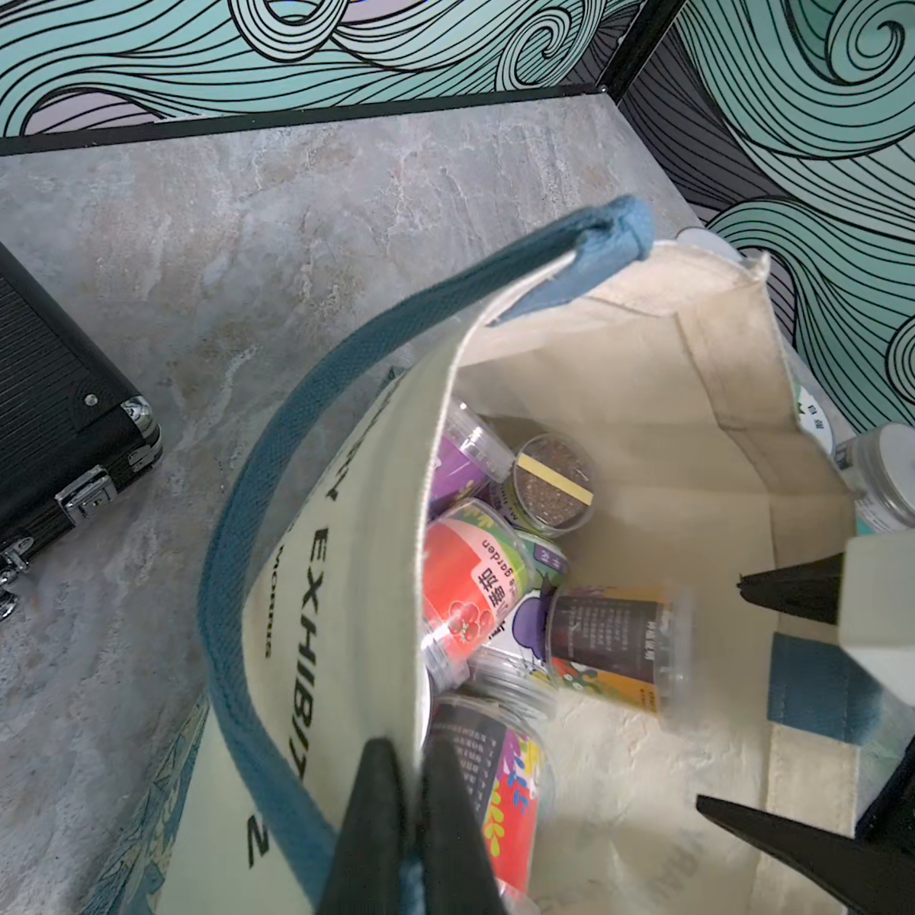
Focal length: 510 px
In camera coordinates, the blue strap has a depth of 0.135 m.
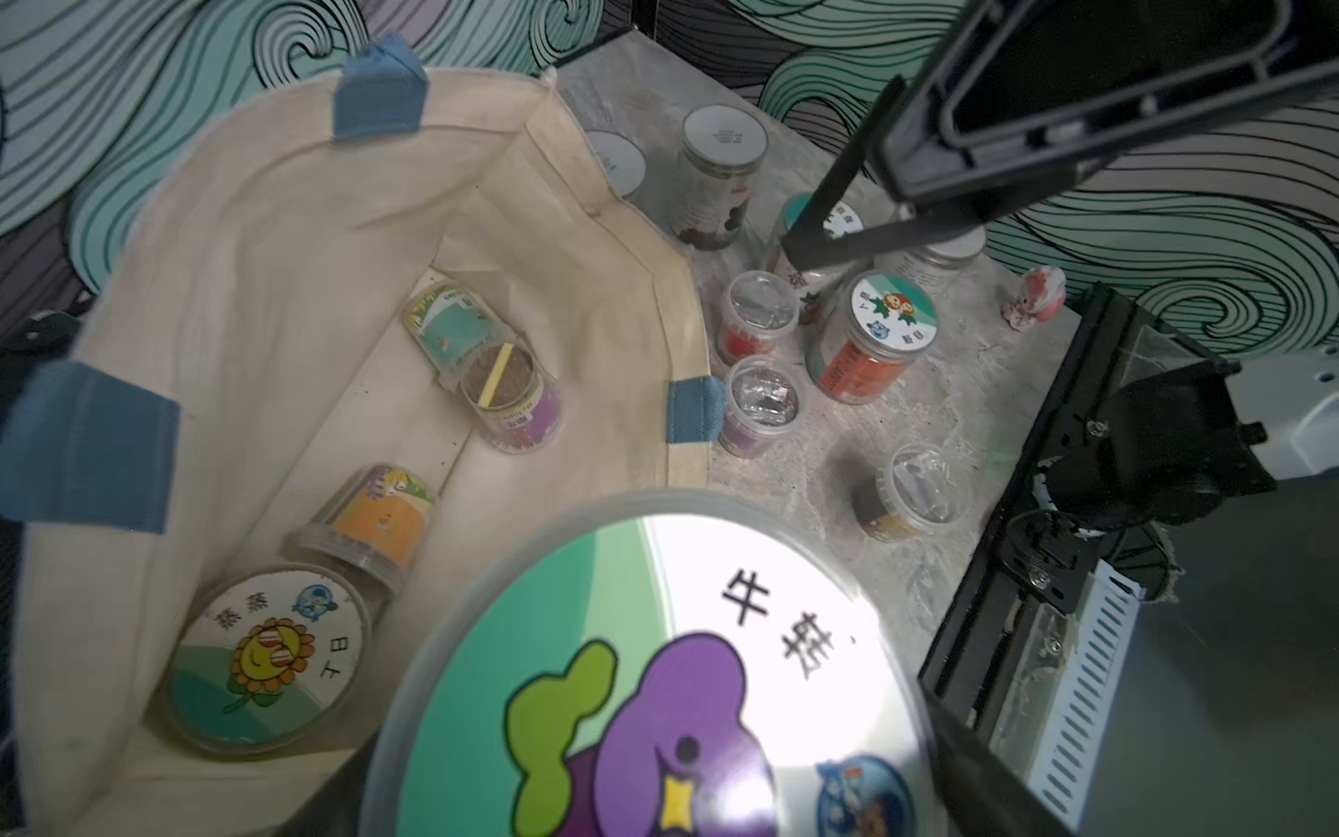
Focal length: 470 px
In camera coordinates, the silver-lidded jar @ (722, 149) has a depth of 0.443 m.
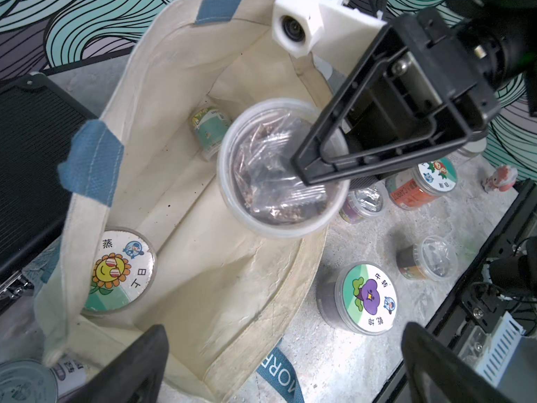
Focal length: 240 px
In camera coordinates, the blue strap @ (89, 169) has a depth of 0.120 m.
